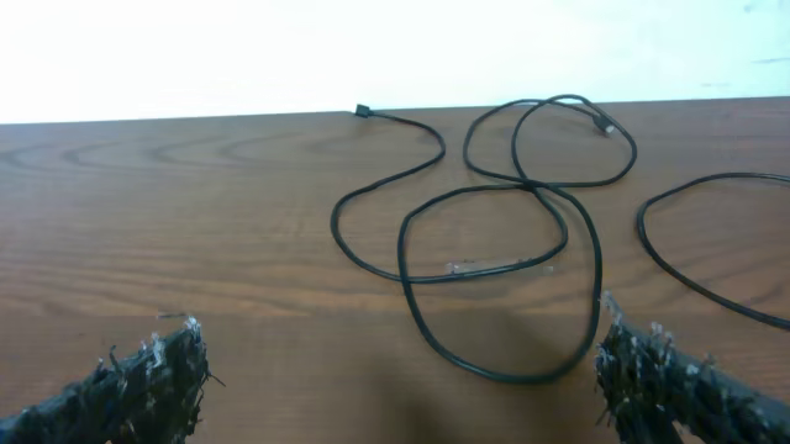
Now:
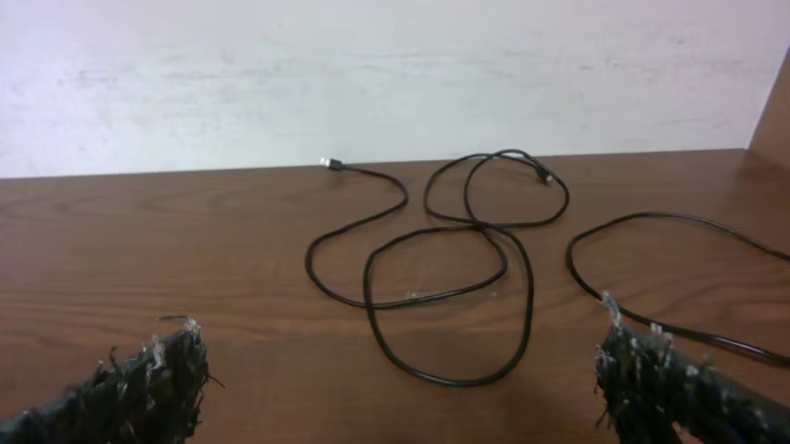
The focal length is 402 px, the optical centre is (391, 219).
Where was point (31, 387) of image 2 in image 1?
[34, 362]
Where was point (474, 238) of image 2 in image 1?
[524, 199]
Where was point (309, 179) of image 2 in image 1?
[332, 126]
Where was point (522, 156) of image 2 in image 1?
[581, 102]
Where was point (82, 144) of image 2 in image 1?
[87, 87]
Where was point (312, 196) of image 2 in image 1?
[338, 147]
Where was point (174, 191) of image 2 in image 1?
[187, 140]
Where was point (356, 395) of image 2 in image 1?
[392, 387]
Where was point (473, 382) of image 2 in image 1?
[531, 378]
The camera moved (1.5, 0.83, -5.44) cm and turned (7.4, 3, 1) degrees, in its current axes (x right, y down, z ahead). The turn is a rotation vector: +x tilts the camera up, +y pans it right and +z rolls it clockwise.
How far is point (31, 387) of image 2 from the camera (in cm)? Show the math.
In image 1: (34, 362)
Lens distortion: small
With the camera's turn undone = (34, 362) rotated by (-7.4, -3, -1) degrees = (-26, 440)
Shift in x = -26 − 31 = -57 px
Pixels from centre = -26 − 391 = -417 px
Depth = (focal length × move right − pixels from centre × move ahead) ÷ shift = (402 × 1.5 − (-417) × (-5.44)) ÷ (-57) = (603 − 2268.48) ÷ (-57) = -1665.48 ÷ (-57) = 29.2 cm
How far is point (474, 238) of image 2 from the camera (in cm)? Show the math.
In image 1: (524, 199)
Lens distortion: small
With the camera's turn undone = (524, 199) rotated by (-7.4, -3, -1) degrees = (501, 249)
Shift in x = 501 − 474 = 27 px
Pixels from centre = 501 − 391 = 110 px
Depth = (focal length × move right − pixels from centre × move ahead) ÷ shift = (402 × 1.5 − 110 × (-5.44)) ÷ 27 = (603 − (-598.4)) ÷ 27 = 1201.4 ÷ 27 = 44.5 cm
